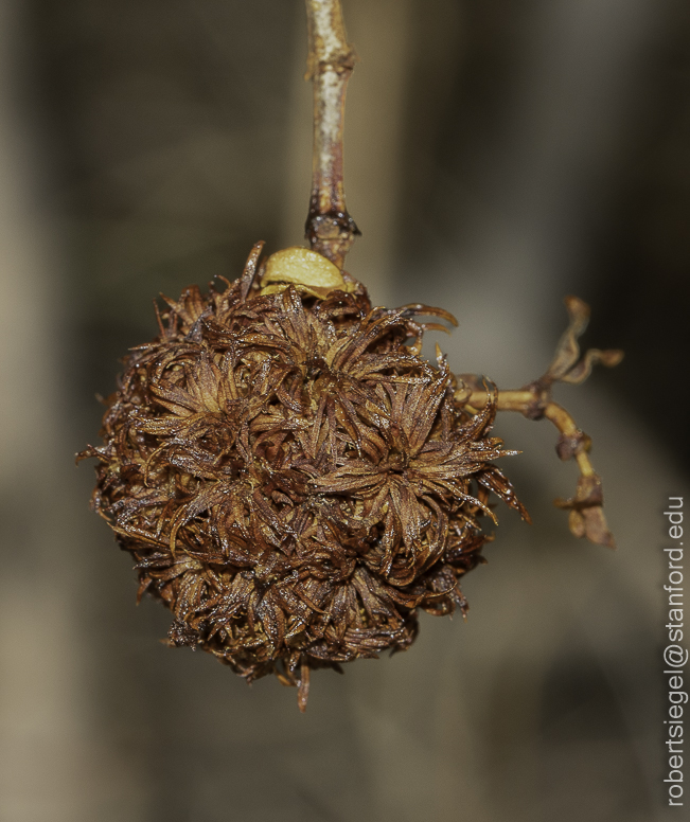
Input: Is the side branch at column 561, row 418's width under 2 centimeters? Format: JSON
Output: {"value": true}
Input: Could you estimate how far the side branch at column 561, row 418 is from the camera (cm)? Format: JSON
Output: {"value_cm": 5.1}
